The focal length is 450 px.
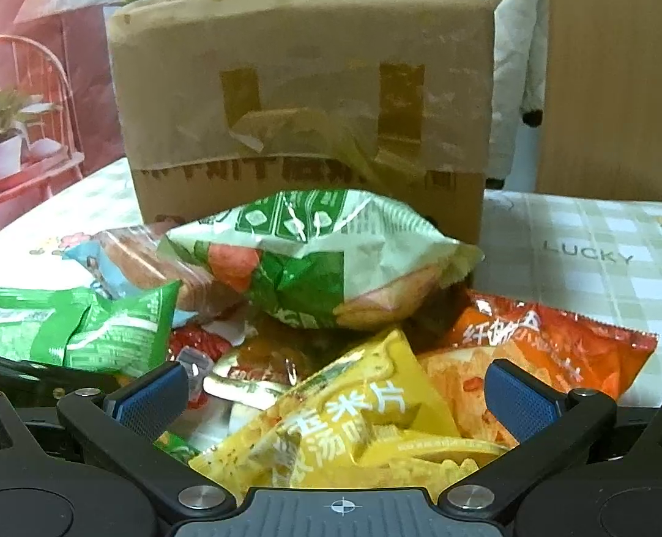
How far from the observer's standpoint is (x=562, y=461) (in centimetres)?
6.5

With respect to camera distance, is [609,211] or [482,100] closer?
[482,100]

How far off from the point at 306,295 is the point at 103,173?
597 millimetres

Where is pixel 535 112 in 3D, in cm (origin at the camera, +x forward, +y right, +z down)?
(80.6, 40.3, -30.8)

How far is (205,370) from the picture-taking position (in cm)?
27.5

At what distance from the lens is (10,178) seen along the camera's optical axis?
877mm

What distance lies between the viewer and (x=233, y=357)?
0.28 m

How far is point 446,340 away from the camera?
24.6 cm

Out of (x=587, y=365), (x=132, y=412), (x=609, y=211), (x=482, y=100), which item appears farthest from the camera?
(x=609, y=211)

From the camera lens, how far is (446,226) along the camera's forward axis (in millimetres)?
324

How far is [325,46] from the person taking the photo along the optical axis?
27.3cm

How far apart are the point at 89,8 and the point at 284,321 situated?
1.03 metres

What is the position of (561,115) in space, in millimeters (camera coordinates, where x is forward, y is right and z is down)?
(601, 348, -230)

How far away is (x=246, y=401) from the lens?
0.25m

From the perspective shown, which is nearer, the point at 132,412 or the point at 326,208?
the point at 132,412

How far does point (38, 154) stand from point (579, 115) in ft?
3.67

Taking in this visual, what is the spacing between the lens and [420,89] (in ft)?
0.90

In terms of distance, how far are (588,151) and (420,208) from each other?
0.44m

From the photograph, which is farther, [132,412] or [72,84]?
[72,84]

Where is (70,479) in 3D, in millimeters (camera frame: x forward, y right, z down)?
(55, -39, 32)

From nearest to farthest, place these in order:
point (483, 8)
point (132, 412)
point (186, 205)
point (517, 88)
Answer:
1. point (132, 412)
2. point (483, 8)
3. point (186, 205)
4. point (517, 88)

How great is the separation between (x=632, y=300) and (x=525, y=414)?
0.978ft

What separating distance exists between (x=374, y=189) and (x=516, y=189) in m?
0.75
